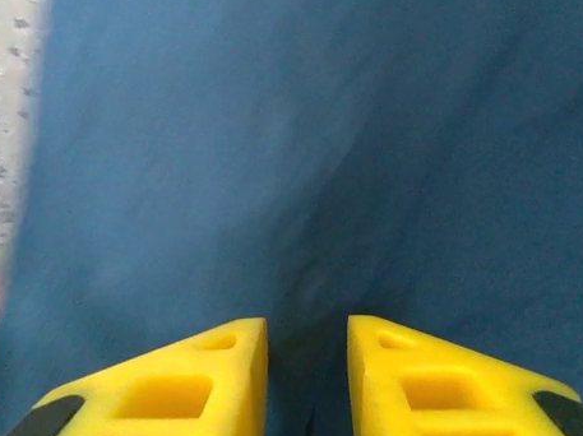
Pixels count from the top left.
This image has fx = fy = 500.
> TCP to the blue napkin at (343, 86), side/vertical/depth components? Use a full sentence.
Go 0.4 in to the right, 1.4 in up and 1.8 in forward.
